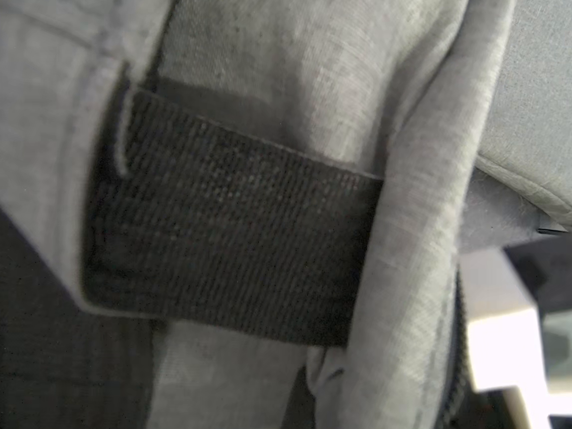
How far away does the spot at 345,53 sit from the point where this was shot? The camera is 66 millimetres from the spot at 345,53.
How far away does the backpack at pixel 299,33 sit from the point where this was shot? The camera is 65 millimetres from the backpack at pixel 299,33.
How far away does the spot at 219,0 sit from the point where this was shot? The camera is 65 millimetres from the spot at 219,0.
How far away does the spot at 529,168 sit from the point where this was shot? The camera is 238 millimetres from the spot at 529,168.
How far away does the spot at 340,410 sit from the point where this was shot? The camera is 69 millimetres from the spot at 340,410.
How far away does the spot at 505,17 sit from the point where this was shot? The camera is 68 millimetres from the spot at 505,17.
